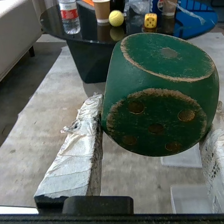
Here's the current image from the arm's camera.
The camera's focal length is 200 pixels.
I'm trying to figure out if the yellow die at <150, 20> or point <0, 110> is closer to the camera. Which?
The yellow die at <150, 20>.
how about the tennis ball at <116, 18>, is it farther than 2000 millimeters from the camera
No.
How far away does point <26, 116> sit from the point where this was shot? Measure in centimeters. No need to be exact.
115 centimeters.
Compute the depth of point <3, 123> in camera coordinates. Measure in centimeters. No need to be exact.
112 centimeters.
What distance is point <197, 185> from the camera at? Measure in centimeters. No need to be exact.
75 centimeters.
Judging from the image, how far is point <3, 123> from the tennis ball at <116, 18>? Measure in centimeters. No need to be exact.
79 centimeters.
